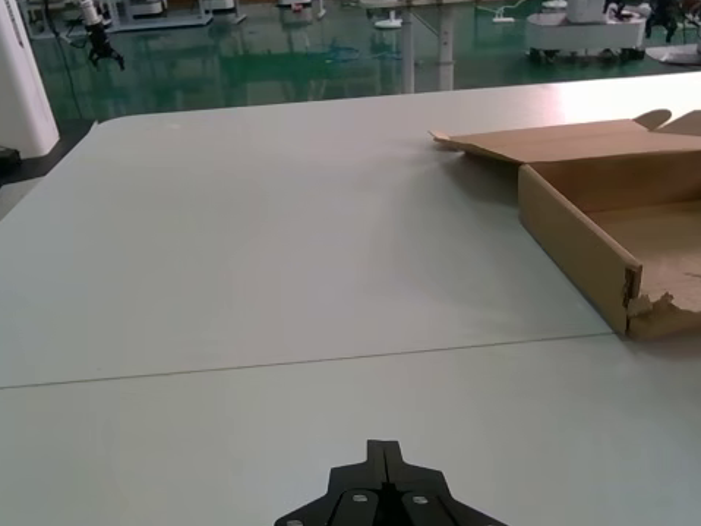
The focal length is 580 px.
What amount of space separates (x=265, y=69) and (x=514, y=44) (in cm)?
170.1

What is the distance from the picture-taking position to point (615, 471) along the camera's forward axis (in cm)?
27.8

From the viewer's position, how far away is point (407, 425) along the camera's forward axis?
31.2cm

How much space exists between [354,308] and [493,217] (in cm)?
17.4

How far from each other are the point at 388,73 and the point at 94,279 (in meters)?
3.29

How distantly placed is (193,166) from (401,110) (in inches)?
11.87

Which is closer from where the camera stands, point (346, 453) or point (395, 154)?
point (346, 453)

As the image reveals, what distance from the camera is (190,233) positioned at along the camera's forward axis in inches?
20.41

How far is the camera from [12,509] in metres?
0.28

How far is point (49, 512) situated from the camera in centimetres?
27.8

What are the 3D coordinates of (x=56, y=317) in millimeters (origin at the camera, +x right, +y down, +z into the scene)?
(-216, 40, 421)

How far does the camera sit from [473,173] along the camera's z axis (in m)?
0.59

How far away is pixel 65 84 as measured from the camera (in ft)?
11.86

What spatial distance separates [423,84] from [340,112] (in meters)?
2.50

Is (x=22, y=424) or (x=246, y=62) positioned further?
(x=246, y=62)

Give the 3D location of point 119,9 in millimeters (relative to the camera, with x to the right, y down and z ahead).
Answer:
(-1946, -2132, 4735)

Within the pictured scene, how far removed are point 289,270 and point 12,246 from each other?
0.874 ft

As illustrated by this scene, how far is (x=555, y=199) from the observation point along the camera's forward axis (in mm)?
408

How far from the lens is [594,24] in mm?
3229

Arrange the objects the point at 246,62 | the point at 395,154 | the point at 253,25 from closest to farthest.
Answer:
the point at 395,154 → the point at 246,62 → the point at 253,25

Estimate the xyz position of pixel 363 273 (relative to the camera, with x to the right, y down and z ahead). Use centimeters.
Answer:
(1.0, 0.8, 44.5)

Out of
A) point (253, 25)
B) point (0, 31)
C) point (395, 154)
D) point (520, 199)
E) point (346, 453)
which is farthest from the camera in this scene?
point (253, 25)

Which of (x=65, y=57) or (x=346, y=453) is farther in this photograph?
(x=65, y=57)
